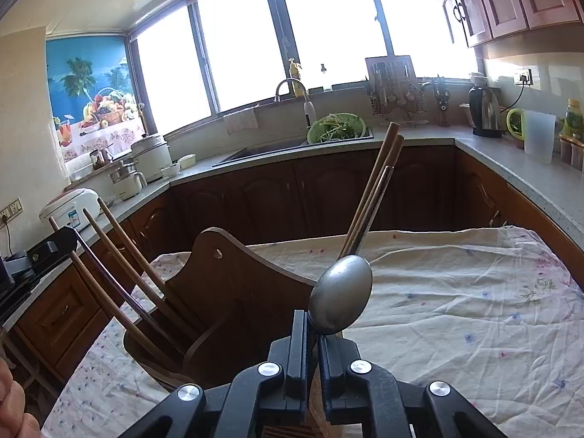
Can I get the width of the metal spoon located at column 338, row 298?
Just about 2.2 cm.
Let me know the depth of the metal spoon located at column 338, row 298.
The camera is 9.9 cm from the metal spoon located at column 338, row 298.
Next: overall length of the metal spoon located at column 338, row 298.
around 3.7 cm
